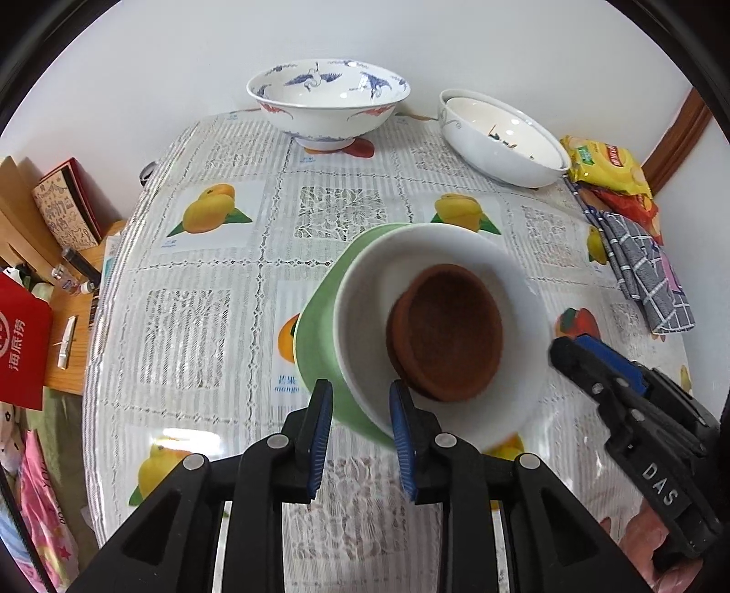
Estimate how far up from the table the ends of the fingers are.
about 5.4 cm
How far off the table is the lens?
about 18.7 cm
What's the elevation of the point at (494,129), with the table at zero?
about 2.3 cm
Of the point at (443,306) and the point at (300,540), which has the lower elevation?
the point at (300,540)
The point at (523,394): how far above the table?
about 5.9 cm
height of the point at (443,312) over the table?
about 6.1 cm
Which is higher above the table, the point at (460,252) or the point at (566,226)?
the point at (460,252)
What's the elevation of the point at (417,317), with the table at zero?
about 6.5 cm
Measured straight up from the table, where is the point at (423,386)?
about 6.2 cm
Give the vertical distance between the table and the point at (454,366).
about 5.4 cm
